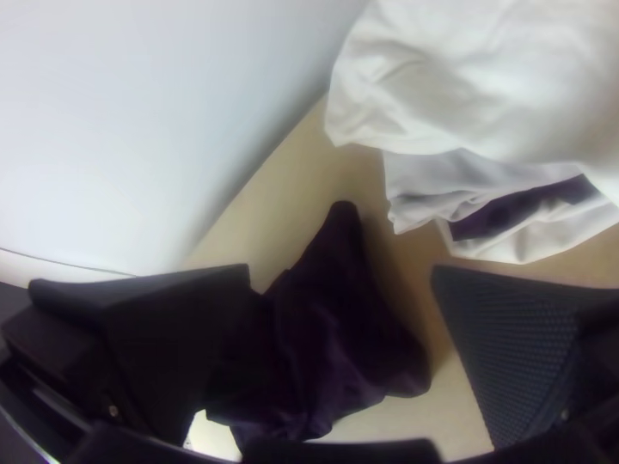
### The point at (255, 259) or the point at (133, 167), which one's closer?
the point at (255, 259)

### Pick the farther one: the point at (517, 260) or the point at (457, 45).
the point at (517, 260)

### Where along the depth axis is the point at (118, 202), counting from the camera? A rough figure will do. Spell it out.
seventy-one centimetres

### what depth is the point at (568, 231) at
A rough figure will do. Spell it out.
fourteen centimetres

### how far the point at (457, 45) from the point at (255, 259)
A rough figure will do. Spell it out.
thirty-eight centimetres

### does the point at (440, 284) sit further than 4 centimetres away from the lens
yes

